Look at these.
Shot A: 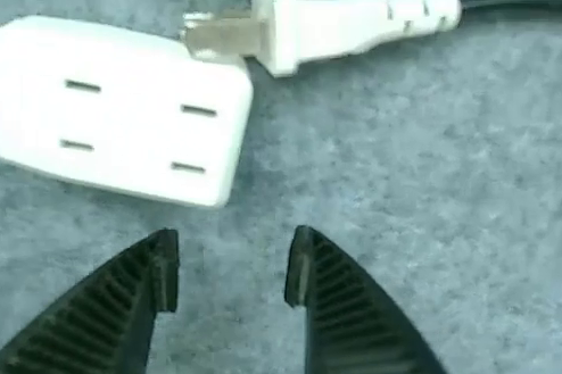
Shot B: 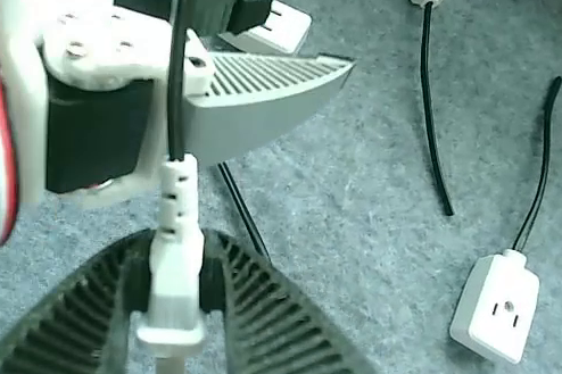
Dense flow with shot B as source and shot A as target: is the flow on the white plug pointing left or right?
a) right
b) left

b) left

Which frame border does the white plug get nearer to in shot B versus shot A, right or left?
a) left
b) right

b) right

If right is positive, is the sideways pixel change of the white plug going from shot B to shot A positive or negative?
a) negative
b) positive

a) negative

